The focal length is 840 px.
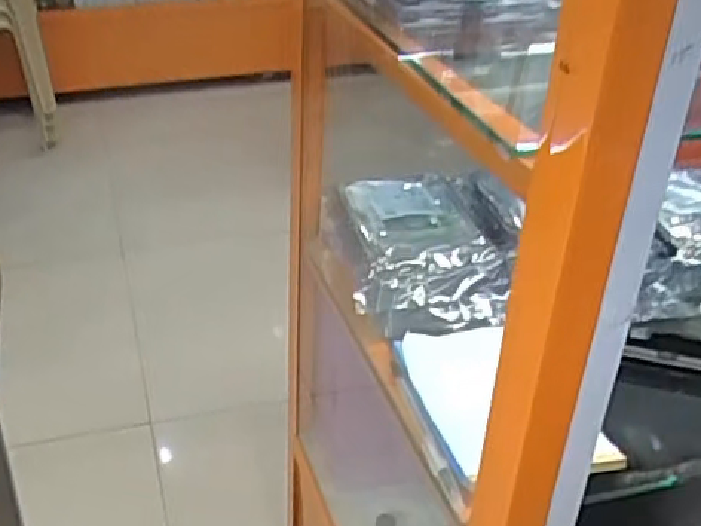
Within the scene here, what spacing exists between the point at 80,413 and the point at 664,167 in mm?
1531

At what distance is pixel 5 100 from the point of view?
7.220 feet

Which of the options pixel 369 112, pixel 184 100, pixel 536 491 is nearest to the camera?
pixel 536 491

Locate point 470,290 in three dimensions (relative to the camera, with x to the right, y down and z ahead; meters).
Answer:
(0.099, 0.023, 0.714)

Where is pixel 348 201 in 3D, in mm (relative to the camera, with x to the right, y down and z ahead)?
(-3, -56, 758)

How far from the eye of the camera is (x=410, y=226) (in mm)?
751

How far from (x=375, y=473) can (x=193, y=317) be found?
100.9 centimetres

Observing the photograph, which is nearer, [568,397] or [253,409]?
[568,397]

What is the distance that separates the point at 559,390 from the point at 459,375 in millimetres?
271

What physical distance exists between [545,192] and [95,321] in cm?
153.7

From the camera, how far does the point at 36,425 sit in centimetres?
163.4

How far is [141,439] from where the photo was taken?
4.564ft

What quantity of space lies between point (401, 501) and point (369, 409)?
0.104 meters

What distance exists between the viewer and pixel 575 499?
480 mm

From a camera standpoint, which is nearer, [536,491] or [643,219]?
[643,219]

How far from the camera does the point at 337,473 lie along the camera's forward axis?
3.087 feet

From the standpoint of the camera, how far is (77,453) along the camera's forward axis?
134.5cm

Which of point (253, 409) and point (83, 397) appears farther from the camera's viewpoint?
point (83, 397)

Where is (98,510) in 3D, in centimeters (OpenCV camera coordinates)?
(-40.5, 39.8, 131.4)

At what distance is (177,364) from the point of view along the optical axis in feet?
5.948

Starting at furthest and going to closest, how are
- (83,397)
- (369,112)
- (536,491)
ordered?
(83,397), (369,112), (536,491)

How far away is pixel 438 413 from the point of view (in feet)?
2.383

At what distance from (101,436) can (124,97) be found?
1.511 metres
